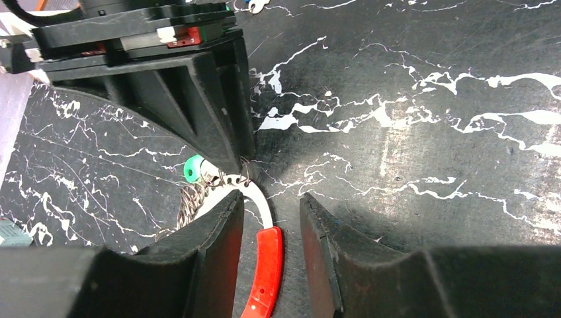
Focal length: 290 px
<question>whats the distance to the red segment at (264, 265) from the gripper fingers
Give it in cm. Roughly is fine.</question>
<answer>6 cm.</answer>
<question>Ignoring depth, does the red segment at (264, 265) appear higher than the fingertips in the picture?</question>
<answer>No.</answer>
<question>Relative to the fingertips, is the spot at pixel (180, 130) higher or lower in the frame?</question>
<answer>Higher.</answer>
